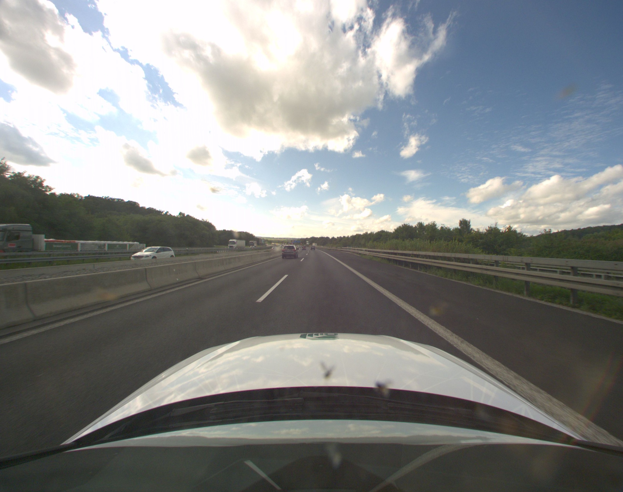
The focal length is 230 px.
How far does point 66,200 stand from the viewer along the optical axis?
4121 cm

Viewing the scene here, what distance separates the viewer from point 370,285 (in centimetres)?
882

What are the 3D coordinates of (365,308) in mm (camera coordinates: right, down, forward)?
(1182, 1508, 5557)

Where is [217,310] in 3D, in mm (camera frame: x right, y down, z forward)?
(-2394, 1586, 5677)

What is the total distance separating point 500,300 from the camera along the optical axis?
6165 mm

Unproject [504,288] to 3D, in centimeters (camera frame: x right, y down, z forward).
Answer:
(691, 158, 852)

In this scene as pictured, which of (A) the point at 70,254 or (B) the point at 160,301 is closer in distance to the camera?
(B) the point at 160,301

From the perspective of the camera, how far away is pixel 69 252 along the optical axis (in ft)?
67.7

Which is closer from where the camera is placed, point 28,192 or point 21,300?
point 21,300

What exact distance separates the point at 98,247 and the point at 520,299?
1512 inches

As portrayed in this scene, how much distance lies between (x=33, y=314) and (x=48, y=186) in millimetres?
52605

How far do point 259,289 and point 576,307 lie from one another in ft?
29.2

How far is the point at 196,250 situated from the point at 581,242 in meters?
54.0

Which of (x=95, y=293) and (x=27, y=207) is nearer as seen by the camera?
(x=95, y=293)

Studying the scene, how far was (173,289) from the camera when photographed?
874cm

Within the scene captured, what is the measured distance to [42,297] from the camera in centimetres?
541

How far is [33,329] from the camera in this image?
4.50 meters

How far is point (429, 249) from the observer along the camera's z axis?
14.8 meters

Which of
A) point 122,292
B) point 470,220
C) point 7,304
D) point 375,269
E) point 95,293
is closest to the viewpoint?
point 7,304

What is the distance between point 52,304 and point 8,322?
88cm

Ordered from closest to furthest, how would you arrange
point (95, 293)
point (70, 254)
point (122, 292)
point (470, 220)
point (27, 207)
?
1. point (95, 293)
2. point (122, 292)
3. point (70, 254)
4. point (27, 207)
5. point (470, 220)

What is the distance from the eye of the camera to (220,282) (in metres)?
10.0

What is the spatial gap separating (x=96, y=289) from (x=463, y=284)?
1203 cm
